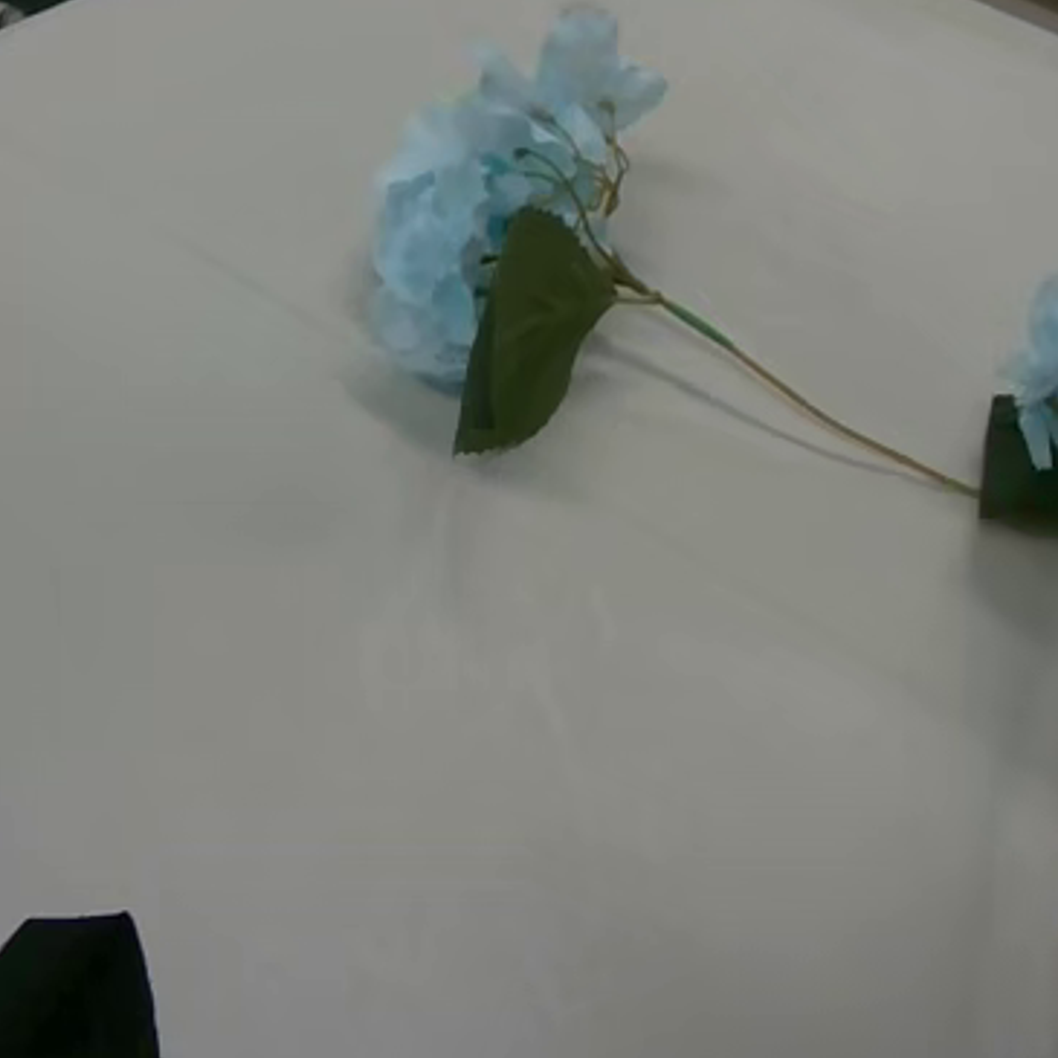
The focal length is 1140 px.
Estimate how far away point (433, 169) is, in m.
0.422
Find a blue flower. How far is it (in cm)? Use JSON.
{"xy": [450, 195], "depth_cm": 39.7}
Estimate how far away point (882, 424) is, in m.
0.456
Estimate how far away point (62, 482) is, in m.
0.375
